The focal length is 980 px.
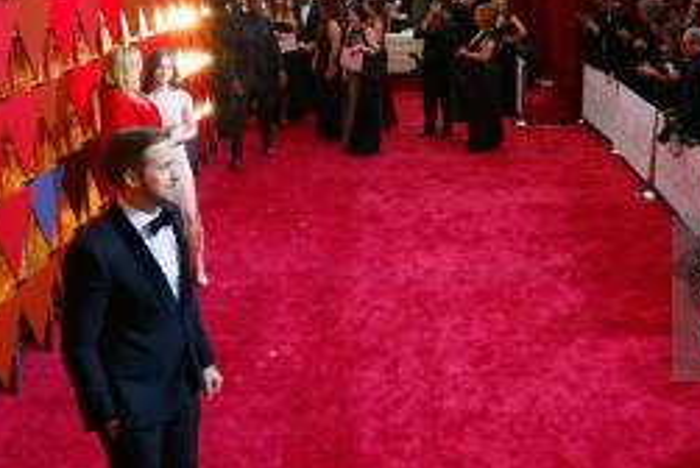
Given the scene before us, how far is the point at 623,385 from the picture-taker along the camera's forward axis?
4.68 m

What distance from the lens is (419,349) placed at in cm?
524

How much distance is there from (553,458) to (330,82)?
249 inches

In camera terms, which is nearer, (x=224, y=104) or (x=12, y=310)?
(x=12, y=310)

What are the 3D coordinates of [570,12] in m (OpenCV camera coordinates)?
(2.51, -2.52, 10.82)

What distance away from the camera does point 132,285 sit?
291cm

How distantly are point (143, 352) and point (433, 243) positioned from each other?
13.3ft

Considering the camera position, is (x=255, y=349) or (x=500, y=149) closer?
(x=255, y=349)

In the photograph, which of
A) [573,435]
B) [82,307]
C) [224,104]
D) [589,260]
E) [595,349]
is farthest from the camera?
[224,104]

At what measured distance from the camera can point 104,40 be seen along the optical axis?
6.13 meters

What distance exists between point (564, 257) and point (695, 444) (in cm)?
241

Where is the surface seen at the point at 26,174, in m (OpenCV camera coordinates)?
(-1.51, -0.31, 5.00)

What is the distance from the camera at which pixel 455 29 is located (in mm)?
9947

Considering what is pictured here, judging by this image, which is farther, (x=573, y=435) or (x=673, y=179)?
(x=673, y=179)

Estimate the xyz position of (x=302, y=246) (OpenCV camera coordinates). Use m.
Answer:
(-0.30, 0.07, 6.95)

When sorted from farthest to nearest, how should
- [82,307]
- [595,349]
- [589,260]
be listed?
[589,260] > [595,349] > [82,307]

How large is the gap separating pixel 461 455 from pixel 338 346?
4.20 ft

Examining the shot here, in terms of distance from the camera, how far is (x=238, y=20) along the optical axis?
876 cm

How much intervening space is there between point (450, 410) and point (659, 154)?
3.72 metres

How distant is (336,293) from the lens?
6076 millimetres

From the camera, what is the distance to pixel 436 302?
5.84m

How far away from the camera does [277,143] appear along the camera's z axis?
10.1 m

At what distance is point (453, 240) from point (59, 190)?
2.65 metres
